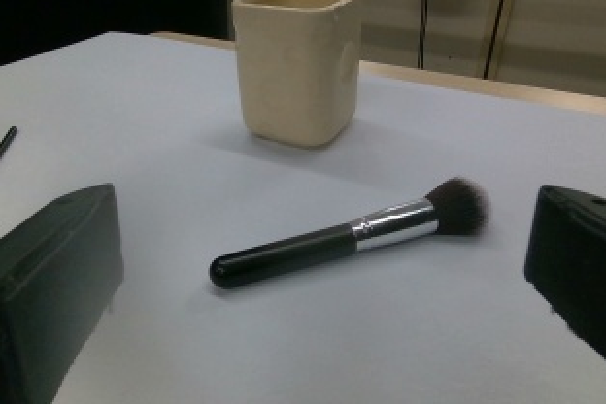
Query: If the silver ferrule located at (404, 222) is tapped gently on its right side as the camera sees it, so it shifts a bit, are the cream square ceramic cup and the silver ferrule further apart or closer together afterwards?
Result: Closer together
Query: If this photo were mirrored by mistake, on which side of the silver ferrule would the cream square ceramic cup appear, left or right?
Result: Right
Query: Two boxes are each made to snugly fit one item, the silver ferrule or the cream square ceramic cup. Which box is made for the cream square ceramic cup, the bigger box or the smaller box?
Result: The bigger box
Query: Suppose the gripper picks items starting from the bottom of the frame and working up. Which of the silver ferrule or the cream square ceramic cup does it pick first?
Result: The silver ferrule
